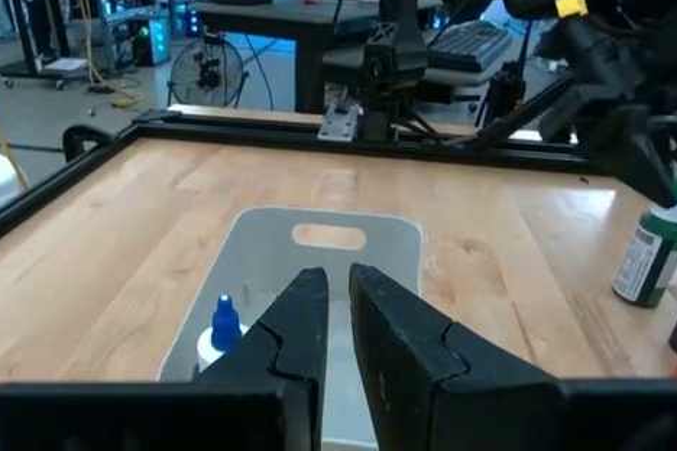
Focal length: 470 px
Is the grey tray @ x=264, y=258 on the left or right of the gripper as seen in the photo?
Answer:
left
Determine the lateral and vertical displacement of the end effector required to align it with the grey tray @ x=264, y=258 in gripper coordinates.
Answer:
left 1.3 inches, down 4.7 inches
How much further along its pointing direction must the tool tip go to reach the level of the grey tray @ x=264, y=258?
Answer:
9.5 inches
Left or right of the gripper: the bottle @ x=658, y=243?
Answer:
right
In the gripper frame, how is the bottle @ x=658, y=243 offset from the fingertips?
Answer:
right 10.9 inches, down 4.1 inches, forward 9.2 inches
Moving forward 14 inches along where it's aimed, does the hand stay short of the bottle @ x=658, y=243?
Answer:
no
